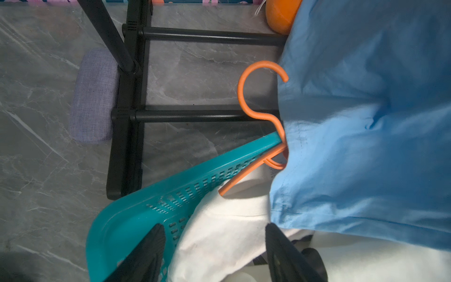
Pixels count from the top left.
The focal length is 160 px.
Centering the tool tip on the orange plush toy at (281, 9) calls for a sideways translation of 0.12m right.
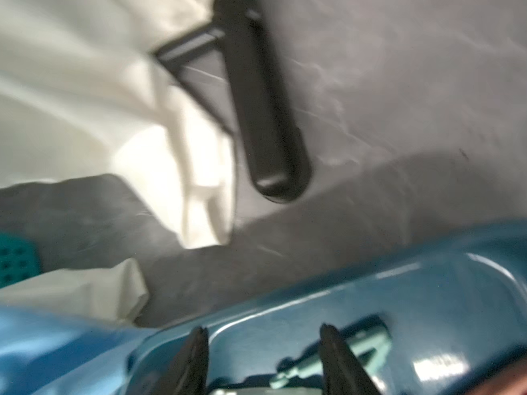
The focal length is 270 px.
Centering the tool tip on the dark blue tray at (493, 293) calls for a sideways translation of 0.13m right.
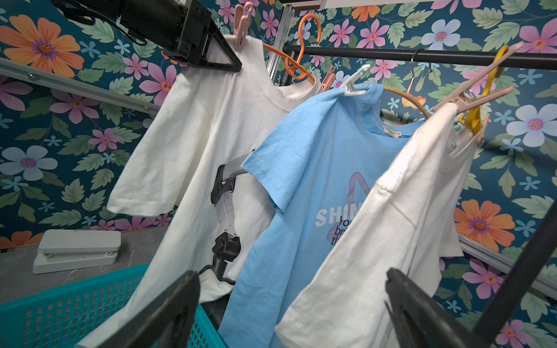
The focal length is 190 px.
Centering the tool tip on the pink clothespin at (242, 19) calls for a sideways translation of 0.07m left.
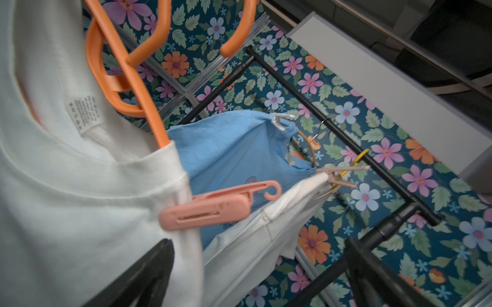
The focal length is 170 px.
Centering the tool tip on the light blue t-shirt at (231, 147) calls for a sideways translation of 0.05m left.
